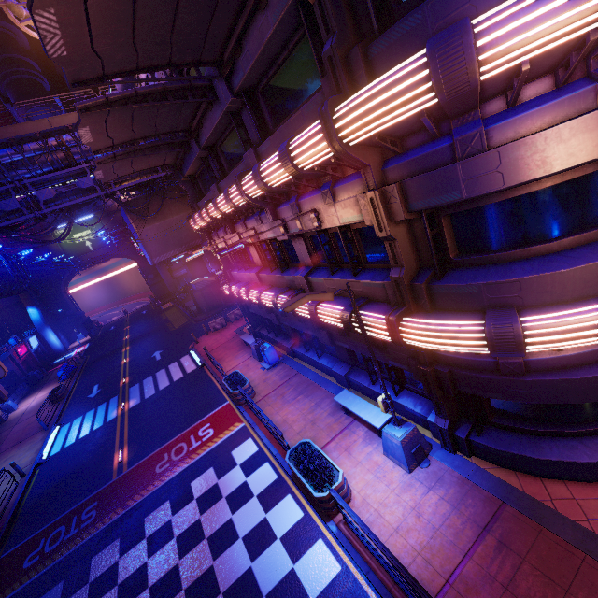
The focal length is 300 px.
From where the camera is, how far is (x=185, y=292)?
171 feet

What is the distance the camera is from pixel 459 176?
529cm

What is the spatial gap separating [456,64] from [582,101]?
7.32ft

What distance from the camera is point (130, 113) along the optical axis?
9961 mm

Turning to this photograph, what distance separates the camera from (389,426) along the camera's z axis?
906cm

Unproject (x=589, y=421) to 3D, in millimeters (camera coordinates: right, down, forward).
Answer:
(6807, 2883, 7016)

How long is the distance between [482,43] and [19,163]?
2917 cm

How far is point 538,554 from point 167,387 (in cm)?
2038

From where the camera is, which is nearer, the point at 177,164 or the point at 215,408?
the point at 215,408

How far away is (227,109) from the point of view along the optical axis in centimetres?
1012

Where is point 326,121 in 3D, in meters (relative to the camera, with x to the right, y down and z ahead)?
(0.53, -3.45, 5.80)

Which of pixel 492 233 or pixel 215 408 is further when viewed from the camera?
pixel 215 408

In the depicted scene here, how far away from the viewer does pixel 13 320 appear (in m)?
47.5

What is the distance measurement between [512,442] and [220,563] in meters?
8.66

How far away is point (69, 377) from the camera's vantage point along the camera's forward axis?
31.0m

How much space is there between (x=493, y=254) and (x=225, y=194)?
9.22 meters

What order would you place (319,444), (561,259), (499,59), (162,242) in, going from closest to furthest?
(499,59)
(561,259)
(319,444)
(162,242)

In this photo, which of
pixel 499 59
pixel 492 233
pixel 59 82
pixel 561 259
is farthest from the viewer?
pixel 59 82

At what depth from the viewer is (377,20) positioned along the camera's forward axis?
5.12 metres

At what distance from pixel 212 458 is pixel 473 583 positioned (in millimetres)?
9760

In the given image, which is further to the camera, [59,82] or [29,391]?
[59,82]

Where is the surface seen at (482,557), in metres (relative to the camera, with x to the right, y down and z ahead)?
(3.91, 5.51, 6.37)

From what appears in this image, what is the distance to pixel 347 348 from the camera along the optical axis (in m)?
11.5
